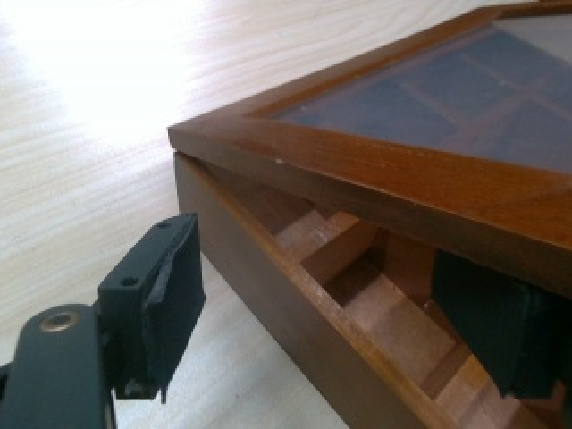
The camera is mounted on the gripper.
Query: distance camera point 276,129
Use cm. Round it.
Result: I'd say 13 cm.
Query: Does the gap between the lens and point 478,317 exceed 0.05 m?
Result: Yes
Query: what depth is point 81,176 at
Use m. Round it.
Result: Somewhere near 0.21 m.
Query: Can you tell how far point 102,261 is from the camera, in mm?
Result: Approximately 177 mm.
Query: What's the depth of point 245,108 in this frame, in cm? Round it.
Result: Depth: 17 cm.
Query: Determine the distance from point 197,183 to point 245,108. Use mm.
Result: My estimate is 45 mm.
